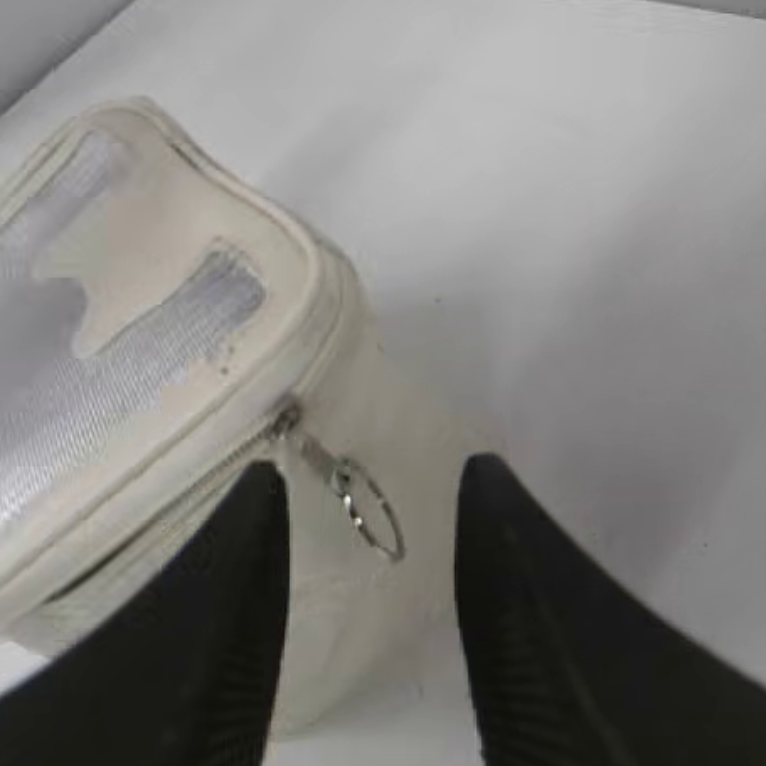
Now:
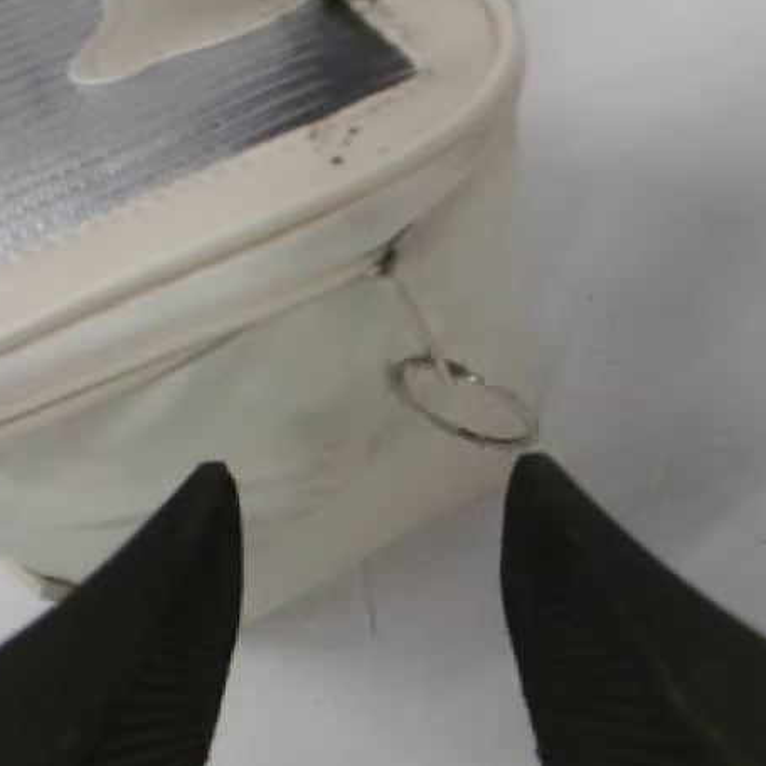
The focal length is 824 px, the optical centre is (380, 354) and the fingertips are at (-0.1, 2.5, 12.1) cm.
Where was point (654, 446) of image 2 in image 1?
[600, 499]
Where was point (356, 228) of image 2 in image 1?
[242, 409]
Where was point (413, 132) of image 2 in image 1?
[264, 340]
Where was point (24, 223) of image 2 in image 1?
[74, 444]
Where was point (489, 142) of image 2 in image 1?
[335, 329]
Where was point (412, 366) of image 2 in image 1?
[345, 483]
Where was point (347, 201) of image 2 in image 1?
[230, 394]
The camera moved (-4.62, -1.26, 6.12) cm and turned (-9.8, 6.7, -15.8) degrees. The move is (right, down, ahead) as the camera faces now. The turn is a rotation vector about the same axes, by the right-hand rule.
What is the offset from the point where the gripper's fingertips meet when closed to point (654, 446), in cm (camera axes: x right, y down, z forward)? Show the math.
In image 1: (600, 499)
Lens distortion: small
With the camera's turn undone = (600, 499) rotated by (9.8, -6.7, 15.8) degrees = (471, 396)
Disparity in x = 471 - 654 = -183 px
Pixels from centre = 471 - 380 = 91 px
Depth = (focal length * move right - pixels from centre * move ahead) / disparity = (824 * (-4.62) - 91 * 6.12) / (-183) = (-3806.88 - 556.92) / (-183) = -4363.8 / (-183) = 23.8 cm
Right of the camera = (x - centre x) * depth / focal length = (654 - 380) * 23.8 / 824 = 7.9 cm
Down from the camera = (y - centre y) * depth / focal length = (446 - 354) * 23.8 / 824 = 2.7 cm
From the fingertips = (right, down, depth) - fingertips = (7.9, 2.7, 23.8) - (-0.1, 2.5, 12.1) = (8.0, 0.2, 11.7) cm
Between the fingers? no
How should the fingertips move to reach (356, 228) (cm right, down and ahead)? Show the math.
In image 1: (242, 409)
Lens distortion: small
With the camera's turn undone = (242, 409) rotated by (9.8, -6.7, 15.8) degrees = (150, 214)
Disparity in x = 150 - 356 = -206 px
Pixels from centre = 150 - 380 = -230 px
Depth = (focal length * move right - pixels from centre * move ahead) / disparity = (824 * (-4.62) - (-230) * 6.12) / (-206) = (-3806.88 - (-1407.6)) / (-206) = -2399.28 / (-206) = 11.6 cm
Right of the camera = (x - centre x) * depth / focal length = (356 - 380) * 11.6 / 824 = -0.3 cm
Down from the camera = (y - centre y) * depth / focal length = (228 - 354) * 11.6 / 824 = -1.8 cm
From the fingertips = (right, down, depth) - fingertips = (-0.3, -1.8, 11.6) - (-0.1, 2.5, 12.1) = (-0.2, -4.3, -0.5) cm
Between the fingers? no
